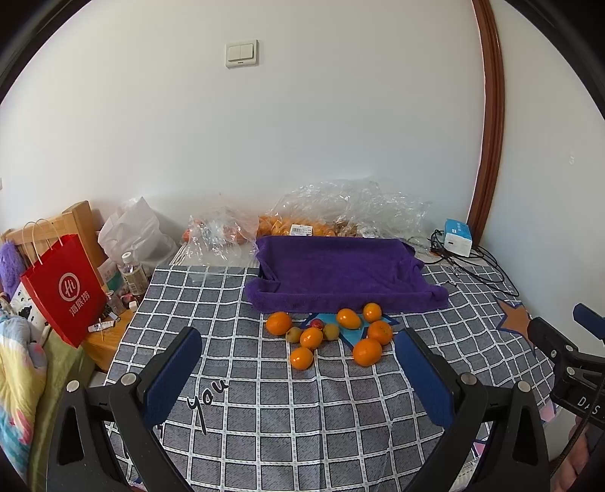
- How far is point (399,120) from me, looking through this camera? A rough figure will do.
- The camera sees point (399,120) at a depth of 531 millimeters.
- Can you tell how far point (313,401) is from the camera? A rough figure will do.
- Point (313,401) sits 257 millimeters from the camera.
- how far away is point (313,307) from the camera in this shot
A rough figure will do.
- Point (313,307) lies at roughly 387 millimeters from the camera.
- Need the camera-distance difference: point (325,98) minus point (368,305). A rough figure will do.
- The range offset of point (325,98) beyond point (368,305) is 130 millimeters.
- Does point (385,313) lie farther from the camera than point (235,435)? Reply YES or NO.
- YES.
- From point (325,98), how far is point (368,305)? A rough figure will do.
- distance from point (325,98) to point (368,305) is roughly 528 millimeters
